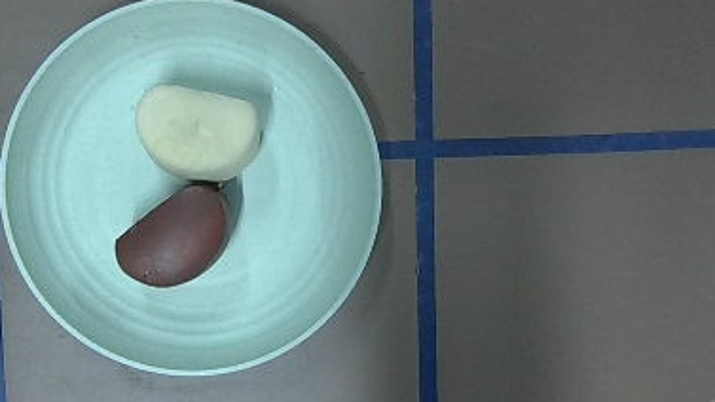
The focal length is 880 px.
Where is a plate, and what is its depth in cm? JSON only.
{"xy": [80, 181], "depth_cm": 48.2}
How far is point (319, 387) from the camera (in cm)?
49.4
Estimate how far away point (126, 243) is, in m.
0.447
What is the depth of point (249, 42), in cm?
47.1
